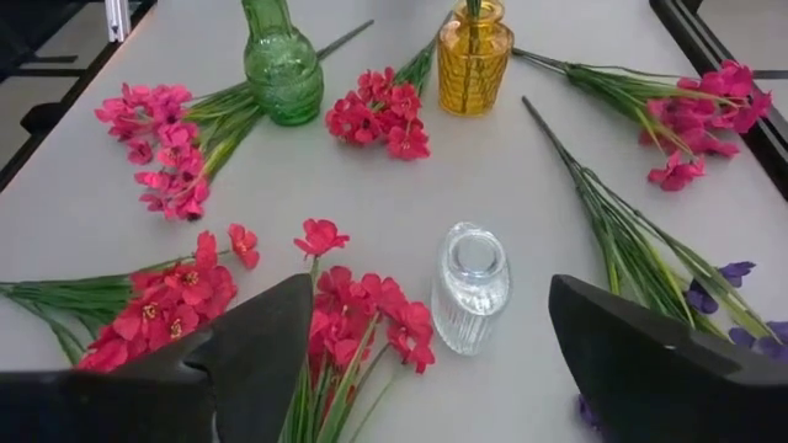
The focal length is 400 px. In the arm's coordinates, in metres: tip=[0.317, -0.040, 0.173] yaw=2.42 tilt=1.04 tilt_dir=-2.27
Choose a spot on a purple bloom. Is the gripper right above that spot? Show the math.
Purple bloom: at (738, 270)
Where the gripper would land: (422, 434)
Error right in the picture: about 0.221 m
Error up in the picture: about 0.094 m
Picture right, in the arm's axes = (cos(yaw), sin(yaw)) = (cos(2.42), sin(2.42)) = (-0.751, 0.661)
Picture up, in the arm's axes = (-sin(yaw), cos(yaw)) = (-0.661, -0.751)
Move = error right * picture right + error up * picture up = 0.221 * (-0.751, 0.661) + 0.094 * (-0.661, -0.751) = (-0.228, 0.075) m
Target = tip + move = (0.317, -0.040) + (-0.228, 0.075) = (0.089, 0.035) m
Length of the move = sqrt((-0.228)^2 + 0.075^2) = 0.240 m
Lined up (within 0.02 m)? 0.240 >= 0.02, so no
